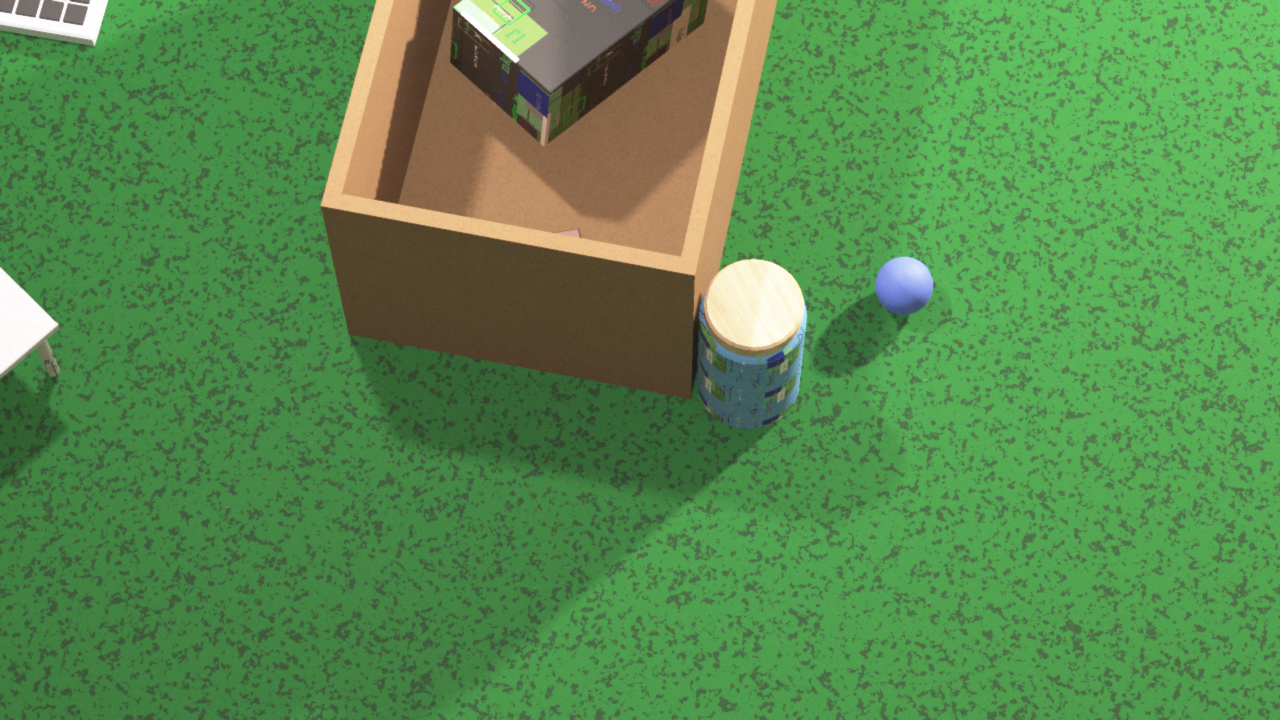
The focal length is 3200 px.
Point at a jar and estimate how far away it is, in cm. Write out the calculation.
Position in the image: (750, 344)
Edge pixels: (698, 342), (803, 346)
Size in pixels = sqrt((803 - 698)**2 + (346 - 342)**2) = 105 px
Actual size ~ 7.4 cm
Depth = focal length * actual size / size in pixels = 3200 * 7.4 / 105 = 225.5 cm
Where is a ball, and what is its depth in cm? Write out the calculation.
Position in the image: (904, 285)
Edge pixels: (884, 305), (924, 265)
Size in pixels = sqrt((924 - 884)**2 + (305 - 265)**2) = 57 px
Actual size ~ 4.2 cm
Depth = focal length * actual size / size in pixels = 3200 * 4.2 / 57 = 235.8 cm
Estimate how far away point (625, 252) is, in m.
2.166
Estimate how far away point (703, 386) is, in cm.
232.5
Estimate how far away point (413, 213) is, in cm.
217.8
